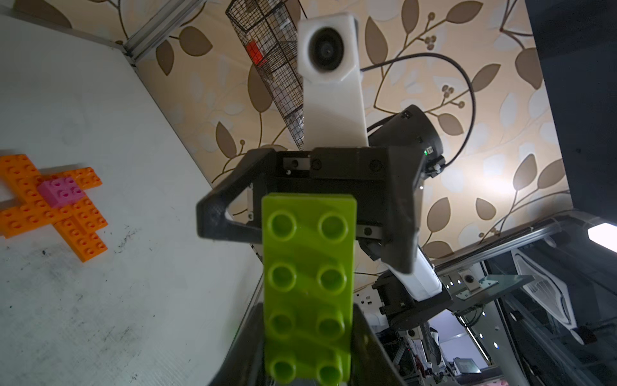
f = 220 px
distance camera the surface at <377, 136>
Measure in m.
0.243 m
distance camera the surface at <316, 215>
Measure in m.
0.071 m
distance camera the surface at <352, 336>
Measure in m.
0.079 m
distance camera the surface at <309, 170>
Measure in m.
0.177 m
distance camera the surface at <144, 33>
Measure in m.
0.589 m
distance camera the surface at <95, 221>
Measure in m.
0.334 m
